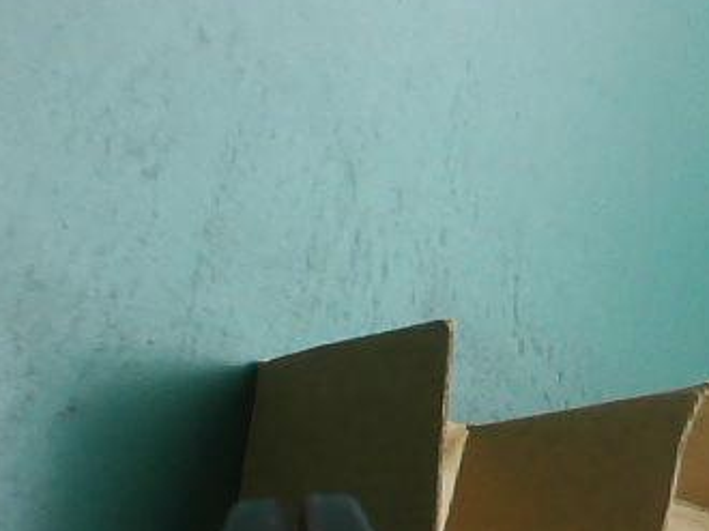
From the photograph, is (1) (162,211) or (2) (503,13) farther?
(2) (503,13)

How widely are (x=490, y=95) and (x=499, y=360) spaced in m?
0.11

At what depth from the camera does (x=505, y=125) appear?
46.9 cm

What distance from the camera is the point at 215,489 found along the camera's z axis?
0.33m

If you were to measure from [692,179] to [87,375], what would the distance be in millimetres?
380

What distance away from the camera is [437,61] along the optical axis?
1.451 ft

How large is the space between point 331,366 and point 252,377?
6.1cm

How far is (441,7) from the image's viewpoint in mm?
449

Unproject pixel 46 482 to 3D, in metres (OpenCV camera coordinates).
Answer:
(-0.086, 0.061, 0.292)

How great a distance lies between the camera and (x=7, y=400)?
0.942 ft

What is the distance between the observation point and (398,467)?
0.813 ft

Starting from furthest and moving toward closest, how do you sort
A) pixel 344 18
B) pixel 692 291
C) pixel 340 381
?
pixel 692 291 → pixel 344 18 → pixel 340 381

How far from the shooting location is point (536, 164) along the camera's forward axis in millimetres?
480

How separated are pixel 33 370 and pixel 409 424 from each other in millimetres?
112

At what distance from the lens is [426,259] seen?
0.42m

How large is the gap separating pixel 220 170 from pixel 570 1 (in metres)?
0.24

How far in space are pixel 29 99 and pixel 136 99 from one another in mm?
38

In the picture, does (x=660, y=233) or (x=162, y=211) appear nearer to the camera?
(x=162, y=211)

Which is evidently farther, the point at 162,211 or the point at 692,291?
the point at 692,291

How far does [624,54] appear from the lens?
0.55m

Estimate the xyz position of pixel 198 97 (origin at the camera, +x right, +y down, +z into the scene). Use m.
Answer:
(-0.052, -0.056, 0.351)

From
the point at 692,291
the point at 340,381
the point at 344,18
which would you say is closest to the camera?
the point at 340,381

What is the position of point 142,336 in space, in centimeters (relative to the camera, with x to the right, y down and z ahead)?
(-6.5, 2.2, 32.2)
